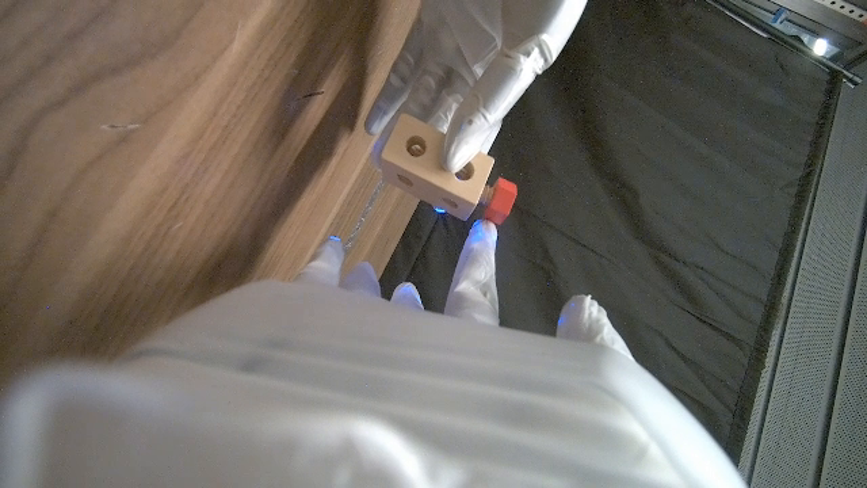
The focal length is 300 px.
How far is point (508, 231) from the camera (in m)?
0.68
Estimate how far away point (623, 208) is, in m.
0.71
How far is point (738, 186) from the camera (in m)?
0.73
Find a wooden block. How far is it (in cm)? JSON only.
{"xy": [413, 171], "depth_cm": 14.8}
